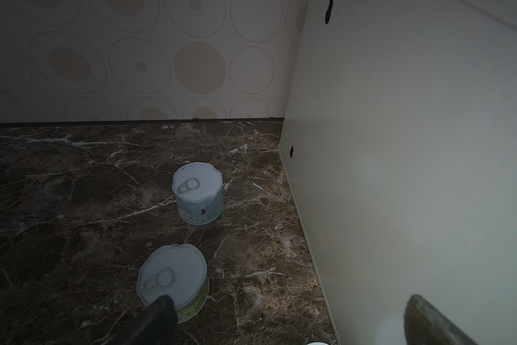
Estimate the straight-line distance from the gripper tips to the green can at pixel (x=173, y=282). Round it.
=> About 23 centimeters.
